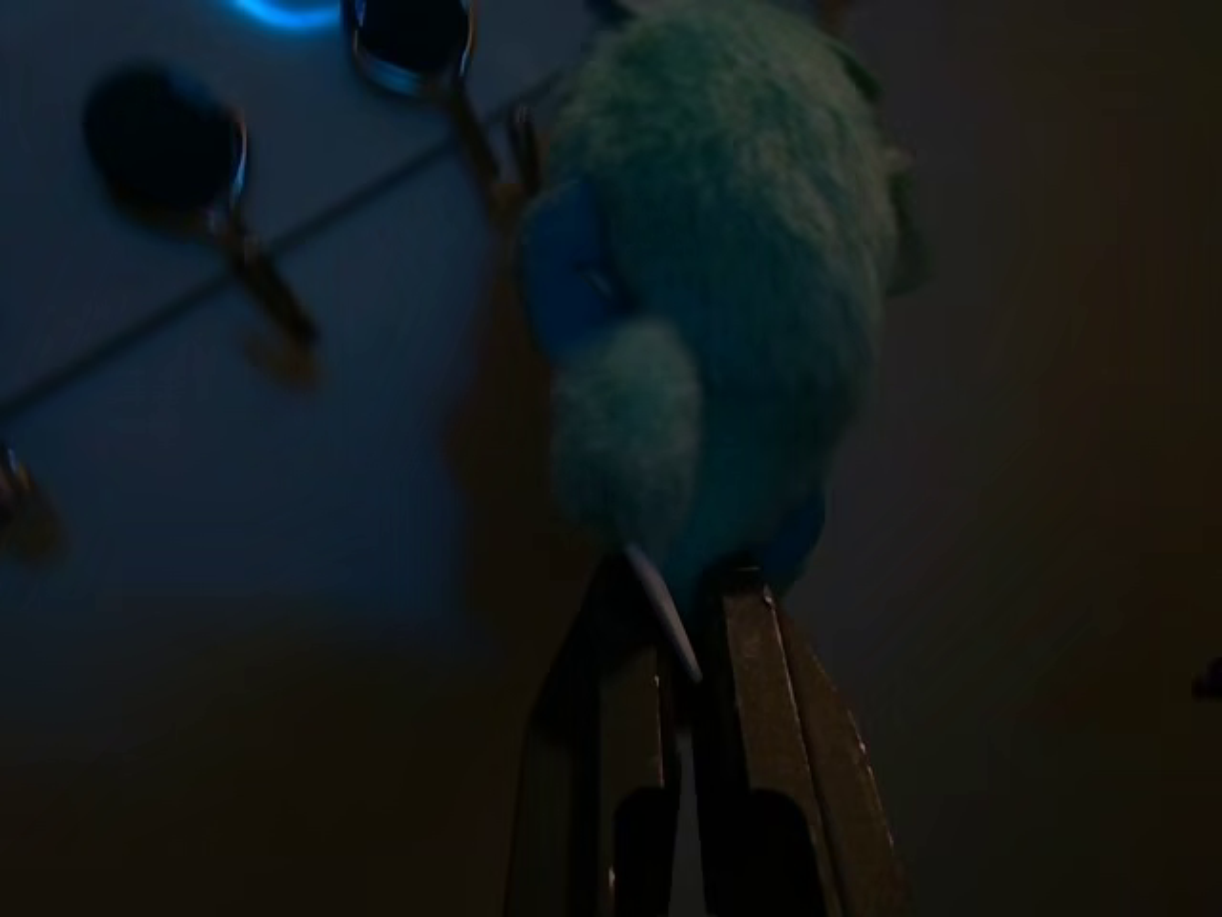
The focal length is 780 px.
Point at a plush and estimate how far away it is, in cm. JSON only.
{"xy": [715, 239], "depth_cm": 9.5}
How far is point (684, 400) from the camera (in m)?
0.092
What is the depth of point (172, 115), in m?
0.132
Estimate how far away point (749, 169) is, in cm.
9.7
